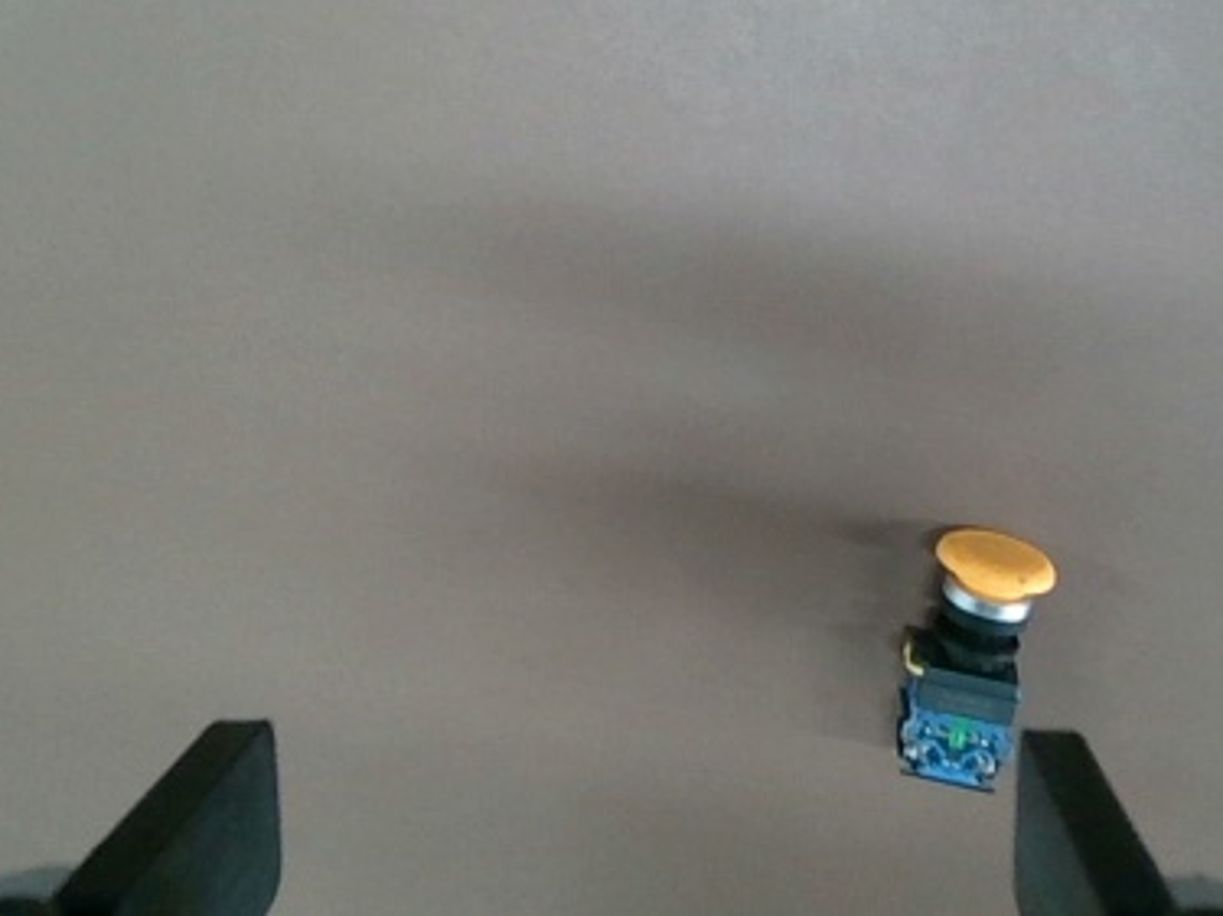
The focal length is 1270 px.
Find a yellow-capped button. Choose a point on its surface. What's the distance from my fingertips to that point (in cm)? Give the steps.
Where the fingertips would meet: pixel (658, 760), depth ≈ 16.4 cm
Yellow-capped button: pixel (989, 565), depth ≈ 40.8 cm
Forward = object depth − fingertip depth = 40.8 − 16.4 = 24.4 cm
Right of the fingertips ≈ 9.1 cm
Down from the fingertips ≈ 2.6 cm
Straight-line distance = √(forward² + right² + down²) = √(24.4² + 9.1² + 2.6²) = 26.2 cm
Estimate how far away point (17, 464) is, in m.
0.451
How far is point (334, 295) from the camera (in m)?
0.431
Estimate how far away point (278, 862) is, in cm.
15.4
